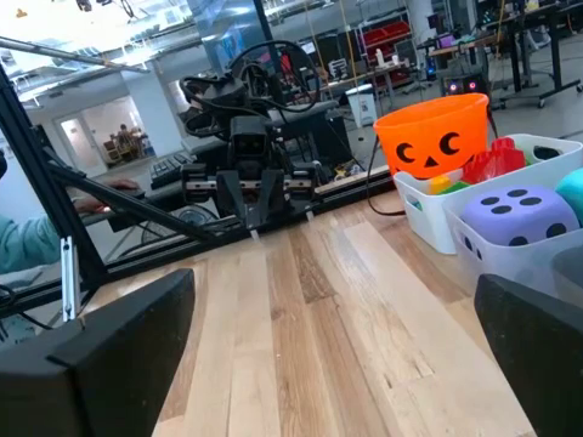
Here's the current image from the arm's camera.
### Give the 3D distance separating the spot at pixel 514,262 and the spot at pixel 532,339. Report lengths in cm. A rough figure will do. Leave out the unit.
24

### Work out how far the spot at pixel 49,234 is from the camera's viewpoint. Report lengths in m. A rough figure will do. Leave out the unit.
0.76

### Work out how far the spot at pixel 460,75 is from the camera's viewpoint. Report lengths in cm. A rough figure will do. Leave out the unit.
464

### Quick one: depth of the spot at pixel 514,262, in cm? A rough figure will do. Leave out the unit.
30

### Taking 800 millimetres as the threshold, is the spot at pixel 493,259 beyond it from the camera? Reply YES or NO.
NO

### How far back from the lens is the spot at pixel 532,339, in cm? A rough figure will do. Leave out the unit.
8

